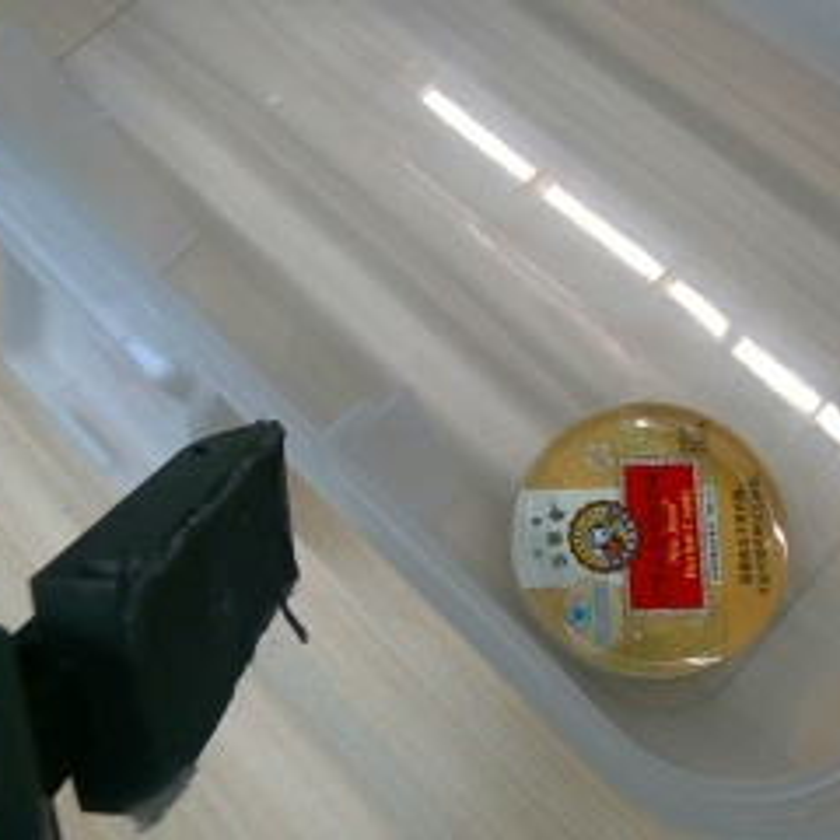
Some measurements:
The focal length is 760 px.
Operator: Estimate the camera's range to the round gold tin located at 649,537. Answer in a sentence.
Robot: Measured from the camera, the round gold tin located at 649,537 is 7.4 inches away.
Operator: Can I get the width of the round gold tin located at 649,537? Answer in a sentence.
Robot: A grasp on the round gold tin located at 649,537 requires a jaw opening of about 2.6 inches.
